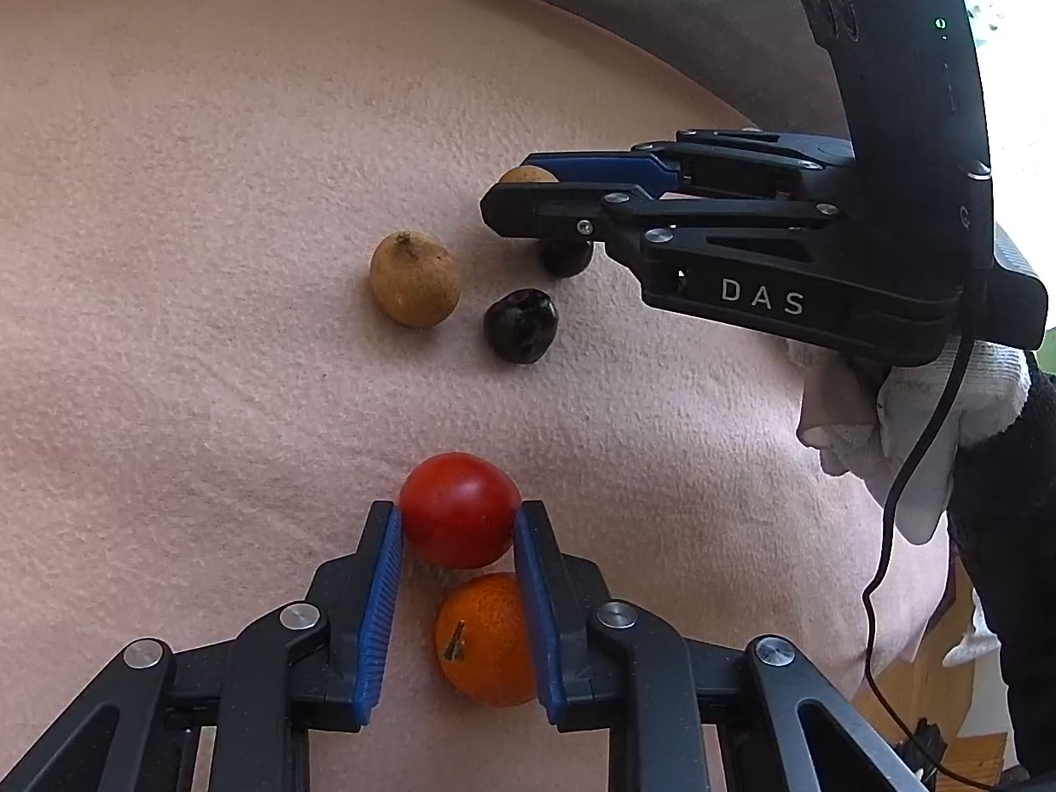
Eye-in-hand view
How far does the red tomato lie from the point of view of this shot? Use a full sentence.
The red tomato lies at roughly 116 mm from the camera.
Checking: how far is the orange from my camera right now? Use a full sentence.
The distance between the camera and the orange comes out to 111 mm.
Ignore everything else; how wide is the dark plum? Use a full sentence.
To grasp the dark plum, the gripper must open about 25 mm.
Could you estimate how far the dark plum is from the camera? Use a full sentence.
Seen from the camera, the dark plum lies at a depth of 162 mm.
